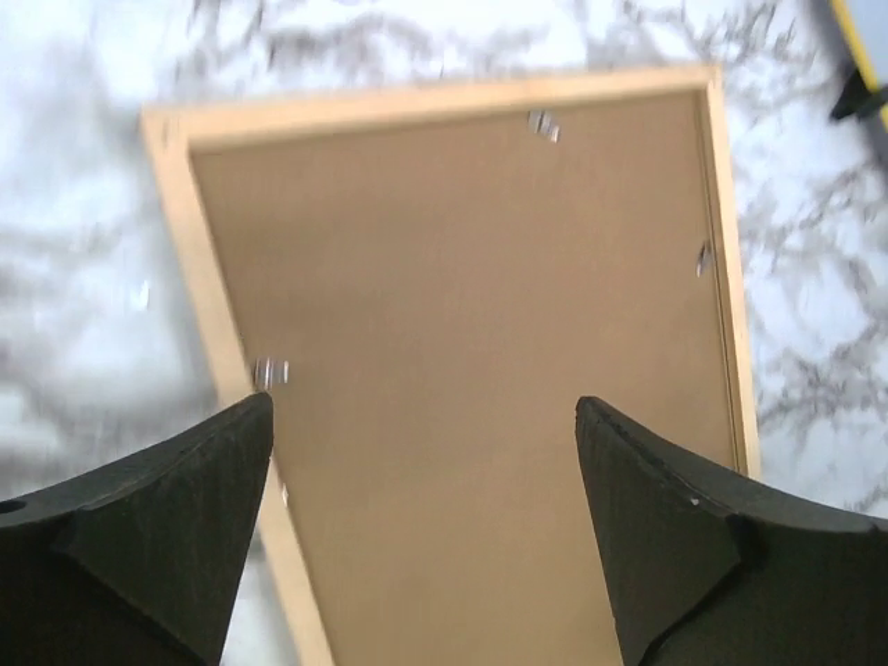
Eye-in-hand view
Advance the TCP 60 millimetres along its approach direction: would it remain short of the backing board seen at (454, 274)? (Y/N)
Y
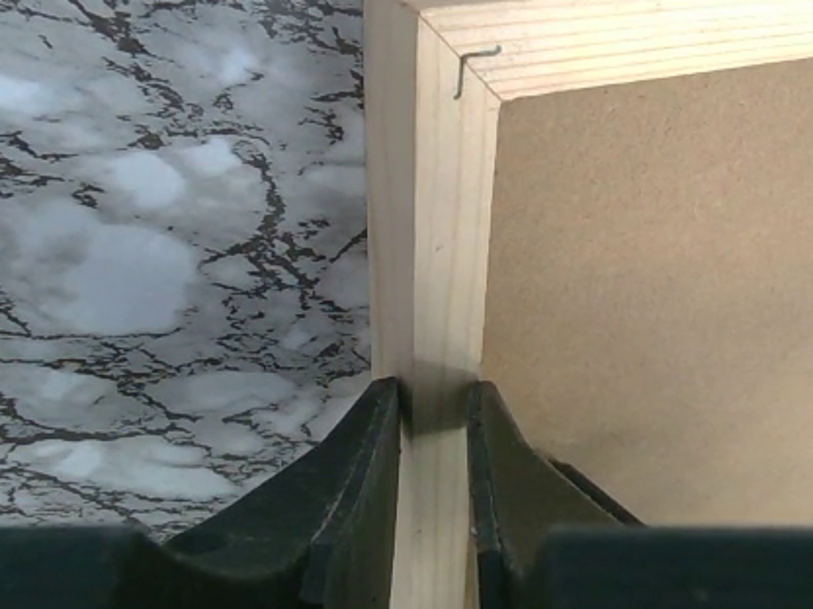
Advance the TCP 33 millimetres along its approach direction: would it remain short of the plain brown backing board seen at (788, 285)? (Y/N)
Y
